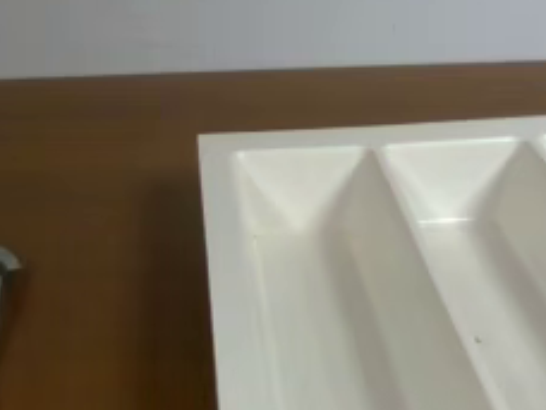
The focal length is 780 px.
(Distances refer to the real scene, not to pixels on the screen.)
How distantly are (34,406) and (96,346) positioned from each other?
0.043 meters

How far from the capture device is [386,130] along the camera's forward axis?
1.381ft

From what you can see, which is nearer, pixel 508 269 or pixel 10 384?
pixel 10 384

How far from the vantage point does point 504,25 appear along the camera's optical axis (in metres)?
0.624

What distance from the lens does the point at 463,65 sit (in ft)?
2.066

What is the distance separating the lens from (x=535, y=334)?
367 millimetres

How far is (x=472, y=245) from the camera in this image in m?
0.424

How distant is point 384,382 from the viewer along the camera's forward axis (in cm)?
34.3

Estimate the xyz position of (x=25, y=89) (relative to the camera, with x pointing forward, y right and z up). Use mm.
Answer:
(592, -194, 90)

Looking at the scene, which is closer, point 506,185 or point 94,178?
point 506,185

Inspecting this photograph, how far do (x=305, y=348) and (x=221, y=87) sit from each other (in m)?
0.288

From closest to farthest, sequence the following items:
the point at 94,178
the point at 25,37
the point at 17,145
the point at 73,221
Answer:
the point at 73,221 < the point at 94,178 < the point at 17,145 < the point at 25,37

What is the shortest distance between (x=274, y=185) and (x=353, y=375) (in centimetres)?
11.5

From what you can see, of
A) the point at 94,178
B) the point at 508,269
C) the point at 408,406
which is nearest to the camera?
the point at 408,406

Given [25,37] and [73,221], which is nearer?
[73,221]

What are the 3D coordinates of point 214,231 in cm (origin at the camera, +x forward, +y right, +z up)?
(34.7, -2.7, -1.2)

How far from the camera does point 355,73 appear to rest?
61.7 cm

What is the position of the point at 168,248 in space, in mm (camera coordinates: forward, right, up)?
(419, -57, -23)

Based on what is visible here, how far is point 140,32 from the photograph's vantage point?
0.603 m

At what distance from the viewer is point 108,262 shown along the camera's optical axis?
408 millimetres

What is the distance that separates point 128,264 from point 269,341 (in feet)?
0.302

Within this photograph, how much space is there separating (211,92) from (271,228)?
195mm

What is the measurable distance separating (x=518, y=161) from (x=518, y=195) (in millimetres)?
18
